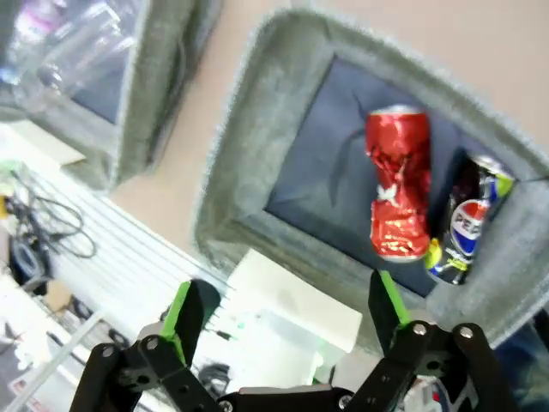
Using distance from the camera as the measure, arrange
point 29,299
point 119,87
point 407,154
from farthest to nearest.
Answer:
1. point 29,299
2. point 119,87
3. point 407,154

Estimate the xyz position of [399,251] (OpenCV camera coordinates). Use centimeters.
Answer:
(10.7, 3.4, 25.3)

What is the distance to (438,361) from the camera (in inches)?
3.58

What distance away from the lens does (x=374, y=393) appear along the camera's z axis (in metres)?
0.071

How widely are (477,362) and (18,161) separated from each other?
2.777 ft

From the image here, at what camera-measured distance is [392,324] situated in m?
0.107

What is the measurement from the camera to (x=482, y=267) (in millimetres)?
261

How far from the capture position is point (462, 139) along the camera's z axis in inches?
9.37

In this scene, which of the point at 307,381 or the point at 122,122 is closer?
the point at 122,122

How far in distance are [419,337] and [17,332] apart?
117.6 cm

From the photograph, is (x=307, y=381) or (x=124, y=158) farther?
(x=307, y=381)

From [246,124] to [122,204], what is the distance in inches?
8.89

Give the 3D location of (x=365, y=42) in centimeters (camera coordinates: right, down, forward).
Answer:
(6.1, -11.4, 18.3)

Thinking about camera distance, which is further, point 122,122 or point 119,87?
point 119,87

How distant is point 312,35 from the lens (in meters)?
0.213

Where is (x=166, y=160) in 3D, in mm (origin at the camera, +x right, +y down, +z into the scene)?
(-119, -58, 332)

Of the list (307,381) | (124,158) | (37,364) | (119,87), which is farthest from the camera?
(37,364)

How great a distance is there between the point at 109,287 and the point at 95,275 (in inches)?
1.81

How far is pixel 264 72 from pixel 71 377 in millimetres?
1088

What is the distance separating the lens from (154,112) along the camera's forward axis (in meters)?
0.266

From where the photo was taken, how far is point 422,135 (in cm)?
21.5

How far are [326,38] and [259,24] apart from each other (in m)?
0.089

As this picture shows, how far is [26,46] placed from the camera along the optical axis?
11.39 inches
